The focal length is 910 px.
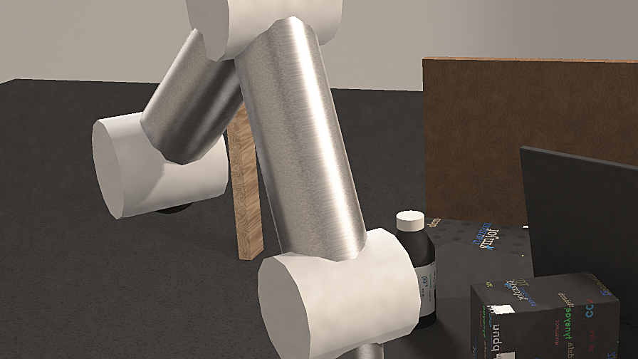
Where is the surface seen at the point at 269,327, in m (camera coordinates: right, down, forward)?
(-0.040, 0.118, 0.722)

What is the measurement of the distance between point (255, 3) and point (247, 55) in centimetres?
4.3

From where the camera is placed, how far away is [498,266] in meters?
1.150

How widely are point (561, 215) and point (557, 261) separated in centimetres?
6.4

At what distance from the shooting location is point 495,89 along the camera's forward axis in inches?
51.71

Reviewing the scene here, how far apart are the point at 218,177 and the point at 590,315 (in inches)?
15.00

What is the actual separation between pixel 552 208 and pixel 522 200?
0.372m

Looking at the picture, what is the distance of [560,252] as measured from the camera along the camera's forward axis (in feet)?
3.293

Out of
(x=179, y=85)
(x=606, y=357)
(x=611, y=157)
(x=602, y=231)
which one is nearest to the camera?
(x=179, y=85)

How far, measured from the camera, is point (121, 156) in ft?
2.498

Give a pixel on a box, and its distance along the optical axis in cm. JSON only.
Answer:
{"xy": [545, 318], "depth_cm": 86.8}

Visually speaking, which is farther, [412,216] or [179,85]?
[412,216]

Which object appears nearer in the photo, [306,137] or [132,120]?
[306,137]

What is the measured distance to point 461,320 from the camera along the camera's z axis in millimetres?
1018

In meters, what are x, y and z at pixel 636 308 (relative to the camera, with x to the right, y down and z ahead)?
(0.339, 0.138, 0.965)

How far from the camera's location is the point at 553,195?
3.193 ft

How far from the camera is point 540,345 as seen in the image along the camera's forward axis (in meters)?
0.876

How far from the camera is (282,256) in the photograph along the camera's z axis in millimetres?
686
